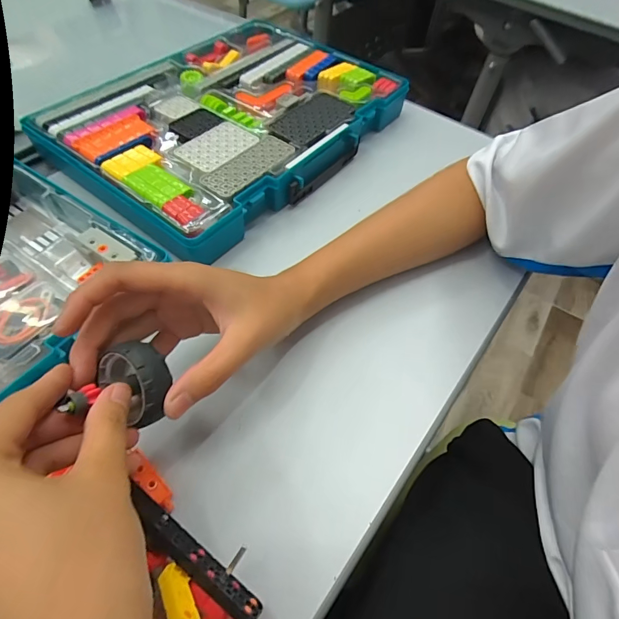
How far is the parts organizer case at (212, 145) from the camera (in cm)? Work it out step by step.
Endpoints: (96, 197), (392, 72)
True size ≈ 36.5 cm
Size in pixels = sqrt((392 - 96)^2 + (197 - 72)^2) = 321 px
Focal length ≈ 390 px
Depth = focal length * true size / size in pixels = 390 * 36.5 / 321 = 44.3 cm
